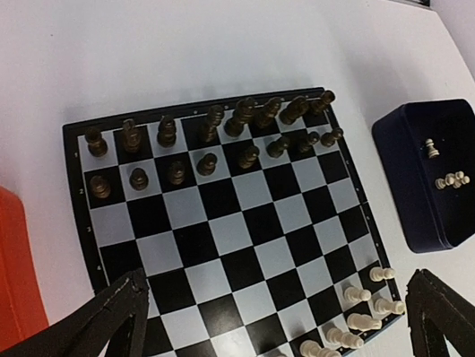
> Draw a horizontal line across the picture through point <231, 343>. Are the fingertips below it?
No
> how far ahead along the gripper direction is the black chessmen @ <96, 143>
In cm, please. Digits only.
12.4
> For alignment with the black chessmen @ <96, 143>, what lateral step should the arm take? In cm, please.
14.2 to the left
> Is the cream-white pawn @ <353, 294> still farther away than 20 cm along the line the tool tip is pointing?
No
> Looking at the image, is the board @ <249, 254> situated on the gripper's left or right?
left
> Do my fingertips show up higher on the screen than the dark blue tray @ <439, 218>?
No
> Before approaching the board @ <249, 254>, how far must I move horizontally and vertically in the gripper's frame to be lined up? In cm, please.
2.5 to the left / 11.0 down
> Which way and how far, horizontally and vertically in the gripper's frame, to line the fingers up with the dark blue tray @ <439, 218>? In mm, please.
178 to the right / 121 down
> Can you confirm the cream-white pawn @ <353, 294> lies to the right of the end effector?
Yes
